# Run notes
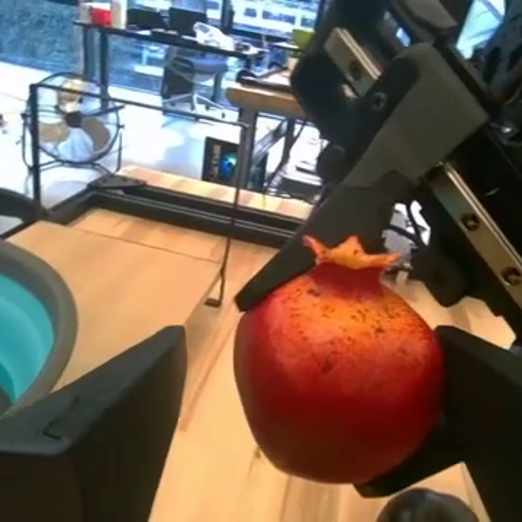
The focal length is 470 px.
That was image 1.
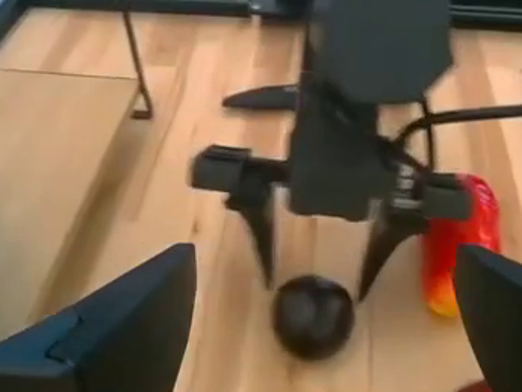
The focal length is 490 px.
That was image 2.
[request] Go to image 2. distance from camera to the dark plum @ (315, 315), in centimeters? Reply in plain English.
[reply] Looks like 32.0 cm.
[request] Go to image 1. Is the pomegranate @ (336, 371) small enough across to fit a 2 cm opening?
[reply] No.
